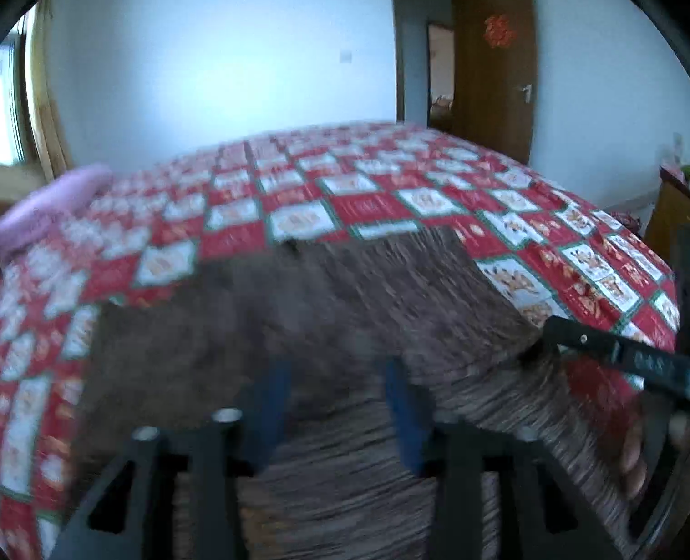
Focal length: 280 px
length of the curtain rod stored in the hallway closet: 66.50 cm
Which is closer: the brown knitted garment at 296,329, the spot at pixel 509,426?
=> spot at pixel 509,426
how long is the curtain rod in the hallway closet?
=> 66.50 cm
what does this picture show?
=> it shows a dark, brownish piece of fabric laid out on a bed with a red and white patterned cover, with gripper jaws in the foreground.
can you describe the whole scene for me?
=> a dark brownish-grey piece of fabric or clothing is spread out on a bed with a red and white checkered cover. there's a pink pillow-like item on the left, a window with a curtain beside it, and a brown door with a red decoration at the back. black gripper parts show along the bottom, and a hand holding a black tool is at the right edge.
